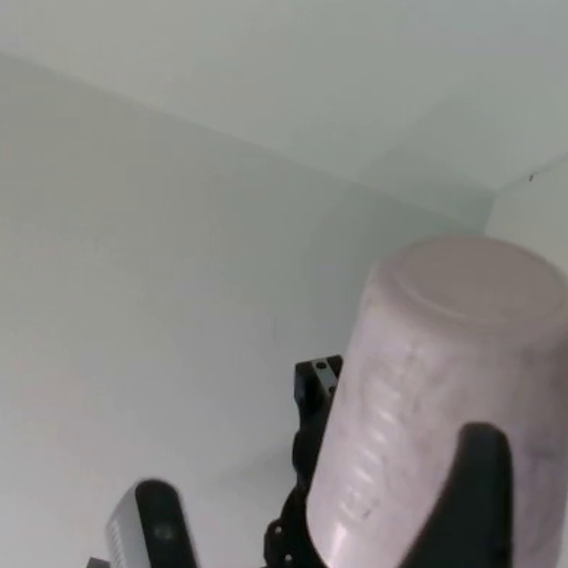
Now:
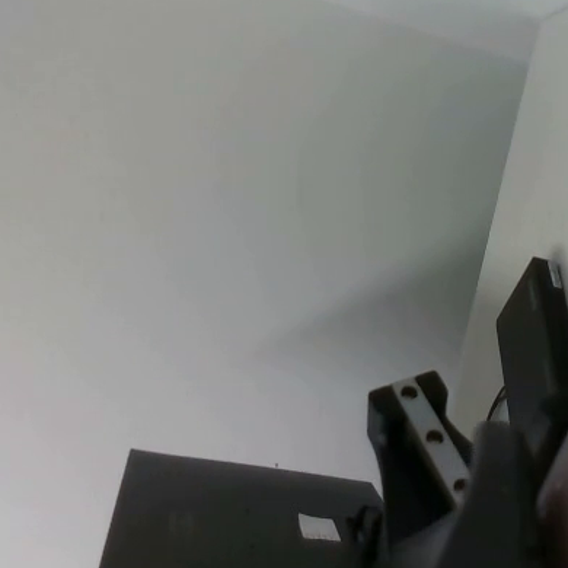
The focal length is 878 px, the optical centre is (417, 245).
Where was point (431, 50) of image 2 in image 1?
[400, 213]
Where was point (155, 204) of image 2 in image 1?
[138, 331]
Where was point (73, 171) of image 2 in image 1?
[68, 296]
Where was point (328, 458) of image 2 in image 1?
out of view
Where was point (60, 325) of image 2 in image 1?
[34, 439]
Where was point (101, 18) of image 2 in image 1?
[112, 165]
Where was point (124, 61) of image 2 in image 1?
[127, 203]
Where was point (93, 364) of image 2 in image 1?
[60, 480]
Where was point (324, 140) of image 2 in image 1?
[298, 284]
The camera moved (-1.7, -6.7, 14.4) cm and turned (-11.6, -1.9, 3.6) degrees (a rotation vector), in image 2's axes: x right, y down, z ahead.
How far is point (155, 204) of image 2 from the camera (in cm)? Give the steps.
Match in image 1: (138, 331)
Lens distortion: small
Without the rotation = (138, 331) rotated by (11.6, 1.9, -3.6) degrees = (170, 169)
Shift in y = 169 - 204 = -35 px
Pixels from centre = 169 - 245 = -76 px
Depth = (focal length · move down - pixels from centre · move ahead) / shift = (878 · (-6.7) - (-76) · 14.4) / (-35) = (-5882.6 - (-1094.4)) / (-35) = -4788.2 / (-35) = 136.8 cm
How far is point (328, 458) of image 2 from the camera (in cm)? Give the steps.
Match in image 1: out of view, so can't triangulate
Depth by eye ≈ 147.9 cm
